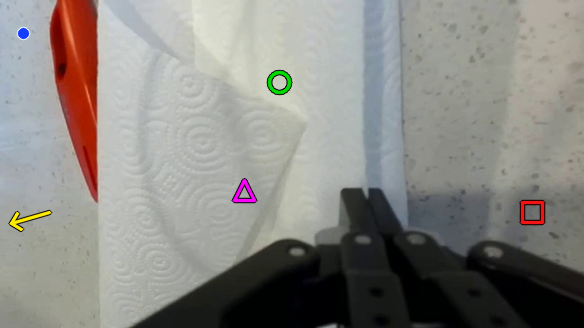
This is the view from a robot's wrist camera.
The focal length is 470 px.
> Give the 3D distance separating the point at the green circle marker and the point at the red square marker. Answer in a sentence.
The estimated distance from the point at the red square marker to the point at the green circle marker is 11.8cm.
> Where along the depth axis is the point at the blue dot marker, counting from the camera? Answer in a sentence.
In this image, the depth of the point at the blue dot marker is roughly 35.1cm.
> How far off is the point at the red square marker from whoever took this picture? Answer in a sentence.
As far as I can tell, the point at the red square marker is 19.2cm from the camera.
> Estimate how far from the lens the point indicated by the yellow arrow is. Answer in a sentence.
From the lens, the point indicated by the yellow arrow is about 42.4cm away.
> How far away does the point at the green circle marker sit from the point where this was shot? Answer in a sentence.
Measured from the camera, the point at the green circle marker is 20.6cm away.
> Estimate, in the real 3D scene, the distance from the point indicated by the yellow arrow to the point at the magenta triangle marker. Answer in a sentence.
The real-world distance between the point indicated by the yellow arrow and the point at the magenta triangle marker is approximately 32.3cm.
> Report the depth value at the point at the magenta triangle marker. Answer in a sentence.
The range from the camera to the point at the magenta triangle marker is 21.2cm.
